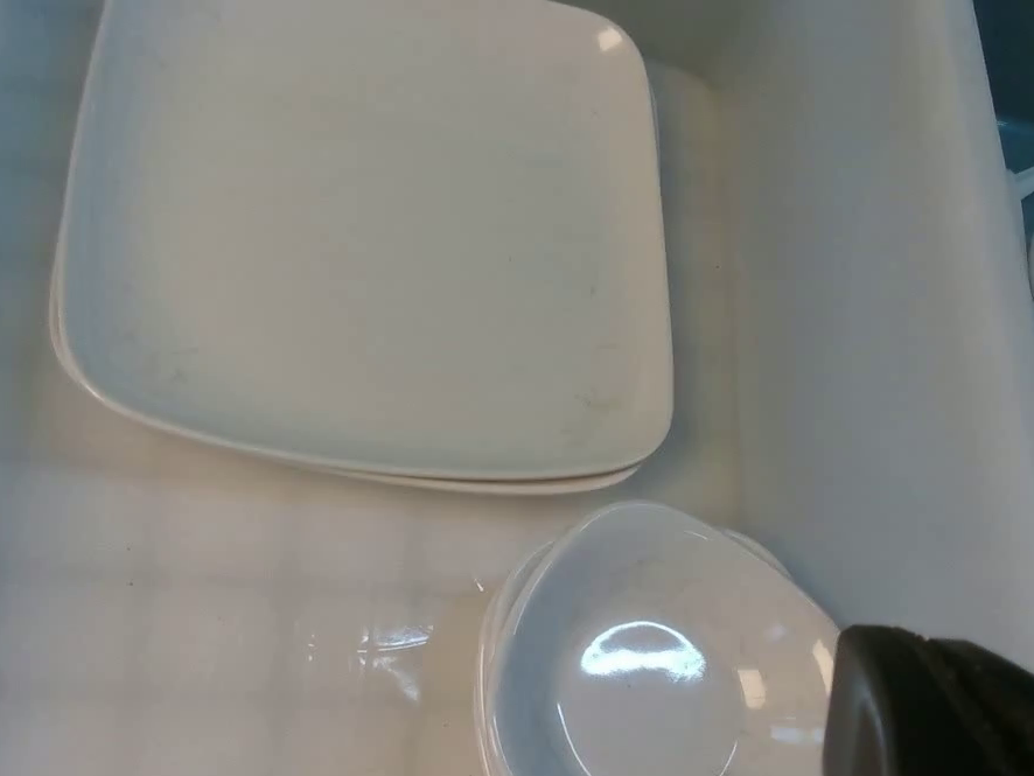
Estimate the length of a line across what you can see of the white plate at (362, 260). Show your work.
Physical span: about 24.3 cm
Edges: (64, 240), (662, 240)
Apparent span = 662 - 64 = 598 px
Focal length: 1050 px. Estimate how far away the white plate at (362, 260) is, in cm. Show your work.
Depth = focal length * physical span / apparent span = 1050 * 24.3 / 598 = 42.7 cm
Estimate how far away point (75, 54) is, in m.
0.447
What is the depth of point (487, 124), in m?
0.472
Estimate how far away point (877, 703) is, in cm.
9.5
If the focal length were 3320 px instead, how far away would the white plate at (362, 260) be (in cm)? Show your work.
Depth = focal length * physical span / apparent span = 3320 * 24.3 / 598 = 134.9 cm
